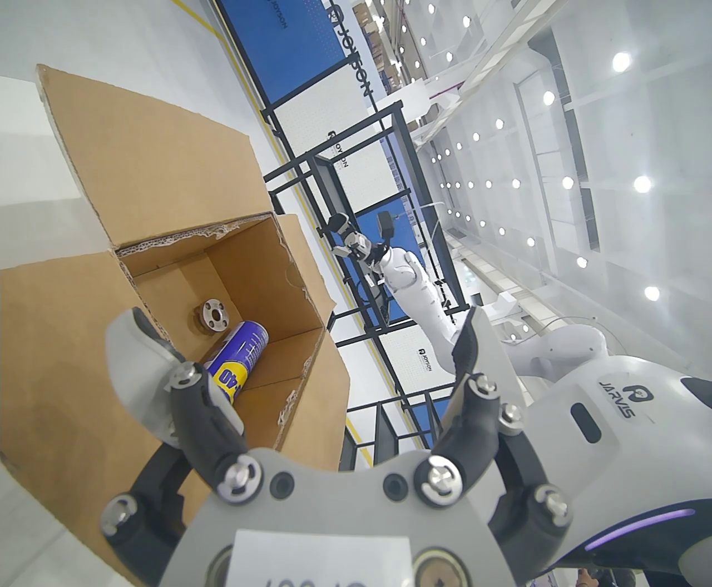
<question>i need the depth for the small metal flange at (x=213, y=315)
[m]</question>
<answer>0.432 m</answer>
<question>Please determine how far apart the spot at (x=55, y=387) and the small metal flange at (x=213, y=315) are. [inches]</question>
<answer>13.4 in</answer>
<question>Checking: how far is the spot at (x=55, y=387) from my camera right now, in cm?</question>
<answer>10.4 cm</answer>
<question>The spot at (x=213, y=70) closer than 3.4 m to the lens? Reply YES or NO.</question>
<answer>YES</answer>
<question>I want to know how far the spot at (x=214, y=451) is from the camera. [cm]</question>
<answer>6.5 cm</answer>
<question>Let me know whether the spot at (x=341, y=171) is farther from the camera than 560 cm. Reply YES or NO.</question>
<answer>NO</answer>
